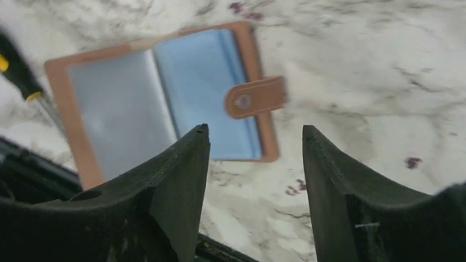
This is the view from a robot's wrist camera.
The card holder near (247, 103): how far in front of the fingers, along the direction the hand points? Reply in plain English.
For the fingertips to be even with the card holder near (247, 103), the arm must advance 4.3 centimeters.
